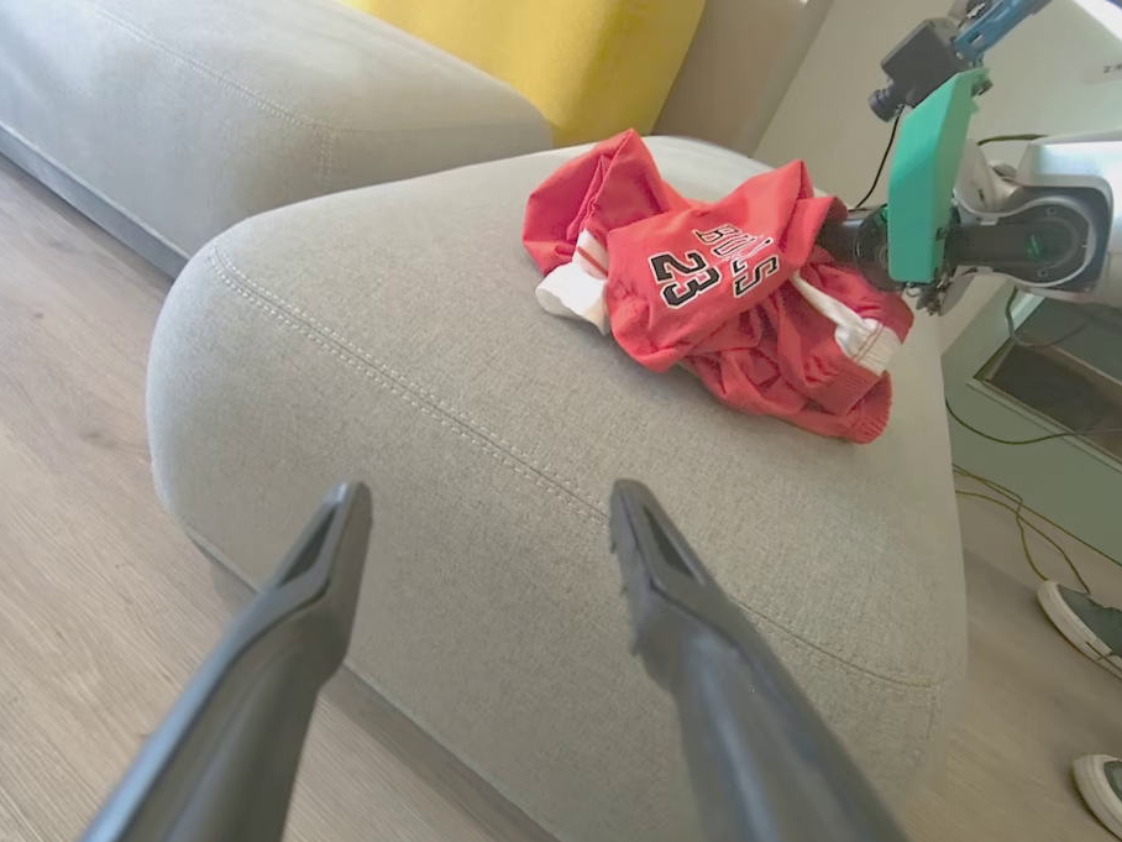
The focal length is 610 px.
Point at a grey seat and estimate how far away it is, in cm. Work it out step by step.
Pixel: (412, 370)
Edge pixels: (162, 310), (961, 695)
Span in pixels = √((961 - 162)² + (695 - 310)²) = 887 px
True span ≈ 51.1 cm
Depth = focal length × true span / span in pixels = 610 × 51.1 / 887 = 35.1 cm
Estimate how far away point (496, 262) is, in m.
0.406
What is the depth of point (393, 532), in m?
0.337
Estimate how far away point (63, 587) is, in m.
0.513
